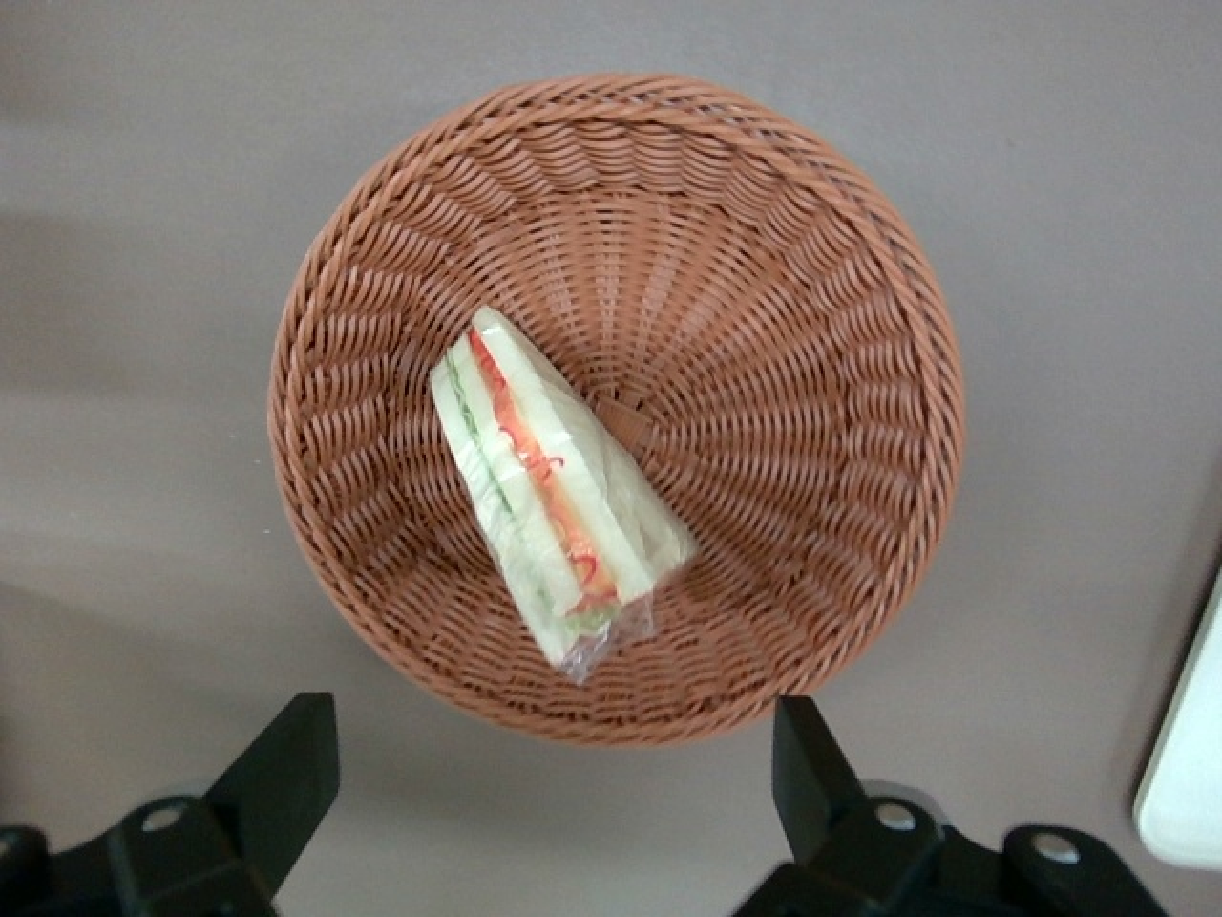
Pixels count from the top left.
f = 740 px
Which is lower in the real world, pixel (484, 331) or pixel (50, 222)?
pixel (50, 222)
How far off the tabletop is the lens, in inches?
14.0 inches
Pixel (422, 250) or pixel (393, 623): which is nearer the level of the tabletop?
pixel (422, 250)
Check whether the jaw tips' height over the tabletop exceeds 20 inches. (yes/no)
no
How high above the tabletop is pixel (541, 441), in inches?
3.4 inches
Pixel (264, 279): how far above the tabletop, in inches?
0.0 inches
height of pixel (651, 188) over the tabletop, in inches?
0.6 inches
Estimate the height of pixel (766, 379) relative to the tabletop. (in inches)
0.6 inches
